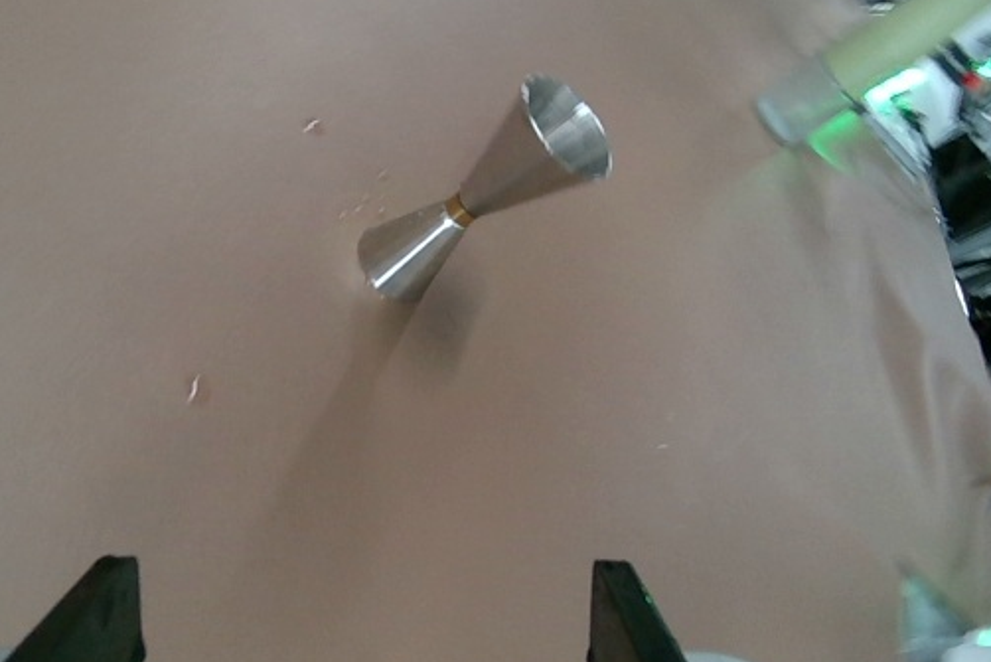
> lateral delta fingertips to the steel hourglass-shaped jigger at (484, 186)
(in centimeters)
right by 3.8 centimeters
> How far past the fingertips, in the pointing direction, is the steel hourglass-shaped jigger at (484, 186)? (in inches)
about 6.2 inches
